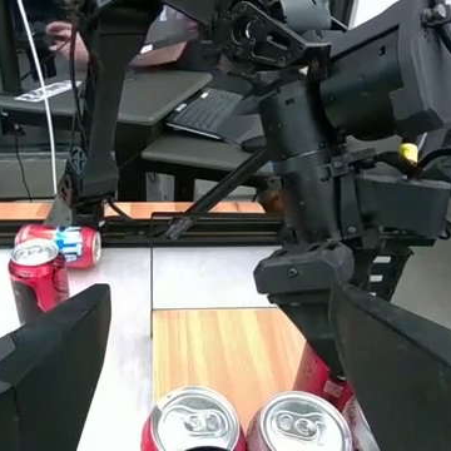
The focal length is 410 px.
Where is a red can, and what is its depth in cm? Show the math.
Position in the image: (39, 276)
Edge pixels: (13, 284), (65, 274)
Apparent size = √((65 − 13)² + (284 − 274)²) = 53 px
True size ≈ 5.9 cm
Distance from the camera = focal length × true size ÷ apparent size = 410 × 5.9 ÷ 53 = 45.6 cm
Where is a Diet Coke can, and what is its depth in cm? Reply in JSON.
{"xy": [315, 381], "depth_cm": 32.6}
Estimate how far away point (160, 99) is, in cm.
109.1
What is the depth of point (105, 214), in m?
0.757
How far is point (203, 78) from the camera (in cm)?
135.6
